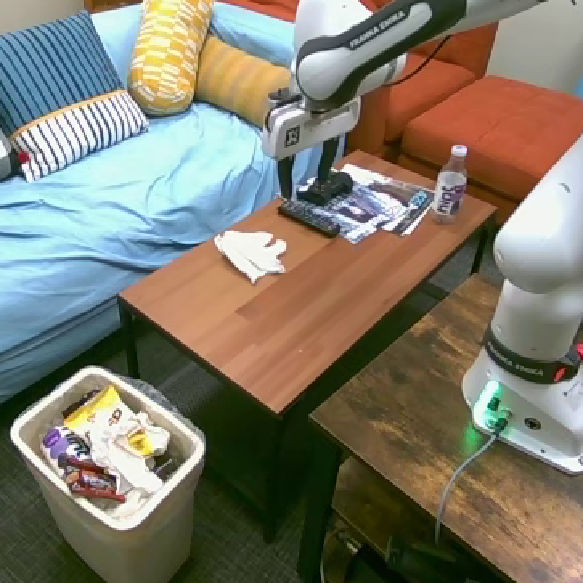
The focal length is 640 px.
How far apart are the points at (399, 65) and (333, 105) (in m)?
0.130
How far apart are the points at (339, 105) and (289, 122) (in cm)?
14.5
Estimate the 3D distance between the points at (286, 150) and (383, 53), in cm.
27.5
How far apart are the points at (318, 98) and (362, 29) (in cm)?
11.1
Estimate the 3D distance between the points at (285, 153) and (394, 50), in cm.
29.1
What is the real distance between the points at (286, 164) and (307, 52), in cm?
24.4
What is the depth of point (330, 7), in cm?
91.2
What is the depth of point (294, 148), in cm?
103.7
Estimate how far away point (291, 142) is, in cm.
102.4
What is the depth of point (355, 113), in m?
1.098
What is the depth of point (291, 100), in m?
0.998
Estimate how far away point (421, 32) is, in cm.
75.1
